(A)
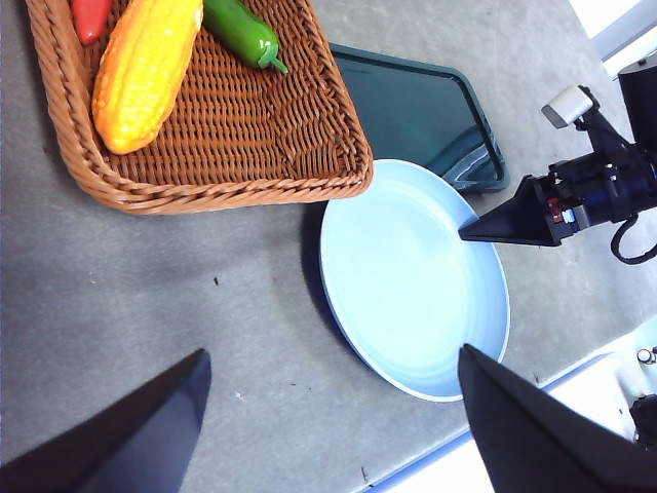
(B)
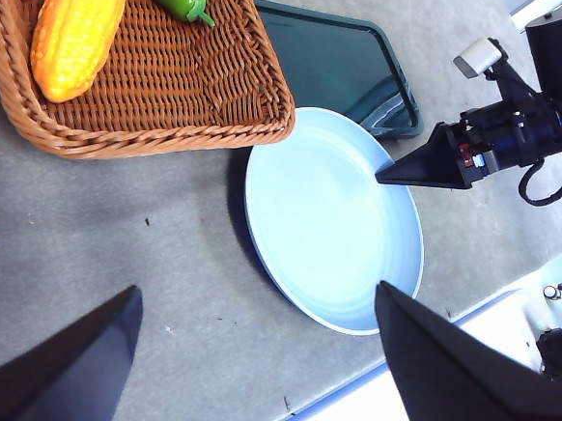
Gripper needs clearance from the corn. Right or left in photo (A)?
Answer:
Right
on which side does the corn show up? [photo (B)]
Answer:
Left
